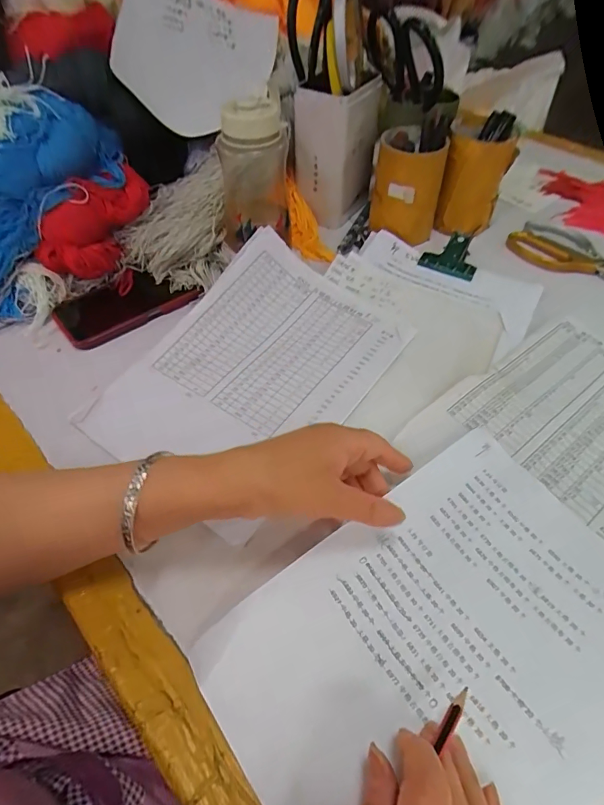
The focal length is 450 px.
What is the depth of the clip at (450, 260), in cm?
56.9
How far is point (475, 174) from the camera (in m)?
0.555
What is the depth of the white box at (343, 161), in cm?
60.3
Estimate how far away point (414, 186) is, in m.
0.535
